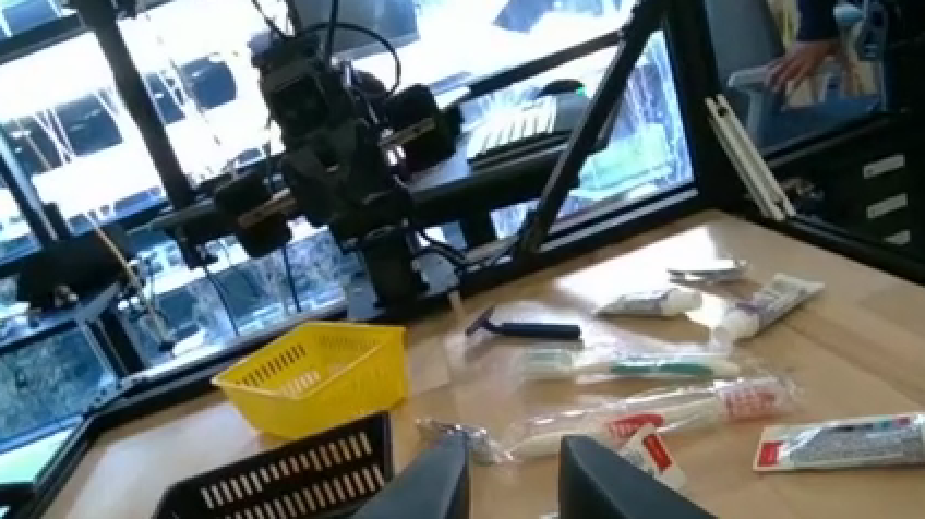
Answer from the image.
forward distance from fingertips along the approach axis to the small white tube at pixel (891, 441): 199mm
sideways offset of the small white tube at pixel (891, 441) from fingertips: 200mm to the right
